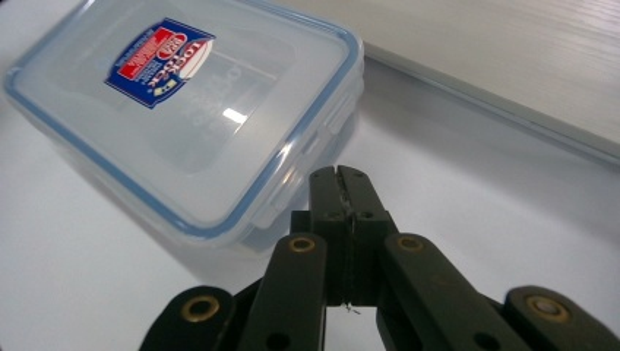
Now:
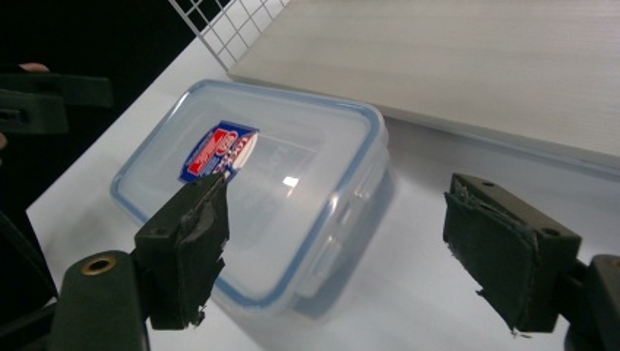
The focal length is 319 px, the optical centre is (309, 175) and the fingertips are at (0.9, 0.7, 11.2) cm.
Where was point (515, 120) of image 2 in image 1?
[481, 74]
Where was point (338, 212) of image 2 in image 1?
[304, 141]
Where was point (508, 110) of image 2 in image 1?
[476, 63]
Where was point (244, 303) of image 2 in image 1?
[186, 230]
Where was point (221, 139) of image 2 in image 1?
[165, 41]
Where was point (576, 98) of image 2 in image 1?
[540, 62]
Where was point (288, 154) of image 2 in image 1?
[250, 69]
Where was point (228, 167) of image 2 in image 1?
[174, 75]
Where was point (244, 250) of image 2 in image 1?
[191, 173]
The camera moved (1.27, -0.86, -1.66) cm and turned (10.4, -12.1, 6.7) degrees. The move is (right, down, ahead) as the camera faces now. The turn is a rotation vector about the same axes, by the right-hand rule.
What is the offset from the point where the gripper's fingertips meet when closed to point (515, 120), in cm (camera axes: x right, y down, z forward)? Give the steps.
Same point in image 1: (481, 74)
Lens distortion: small
Corrected for the turn = (481, 74) rotated by (-10.4, 12.1, -6.7) degrees = (557, 100)
Shift in x = 557 − 515 = 42 px
Pixels from centre = 557 − 309 = 248 px
Depth = (focal length × move right − pixels from centre × move ahead) / shift = (319 × 1.27 − 248 × (-1.66)) / 42 = (405.13 − (-411.68)) / 42 = 816.81 / 42 = 19.4 cm
Right of the camera = (x − centre x) × depth / focal length = (515 − 309) × 19.4 / 319 = 12.5 cm
Down from the camera = (y − centre y) × depth / focal length = (120 − 175) × 19.4 / 319 = -3.3 cm
From the fingertips = (right, down, depth) − fingertips = (12.5, -3.3, 19.4) − (0.9, 0.7, 11.2) = (11.6, -4.0, 8.2) cm
Between the fingers? no
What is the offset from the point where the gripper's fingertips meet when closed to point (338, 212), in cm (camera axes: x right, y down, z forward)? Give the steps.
Same point in image 1: (304, 141)
Lens distortion: small
Corrected for the turn = (304, 141) rotated by (-10.4, 12.1, -6.7) degrees = (372, 196)
Shift in x = 372 − 338 = 34 px
Pixels from centre = 372 − 309 = 63 px
Depth = (focal length × move right − pixels from centre × move ahead) / shift = (319 × 1.27 − 63 × (-1.66)) / 34 = (405.13 − (-104.58)) / 34 = 509.71 / 34 = 15.0 cm
Right of the camera = (x − centre x) × depth / focal length = (338 − 309) × 15.0 / 319 = 1.4 cm
Down from the camera = (y − centre y) × depth / focal length = (212 − 175) × 15.0 / 319 = 1.7 cm
From the fingertips = (right, down, depth) − fingertips = (1.4, 1.7, 15.0) − (0.9, 0.7, 11.2) = (0.5, 1.0, 3.8) cm
Between the fingers? no
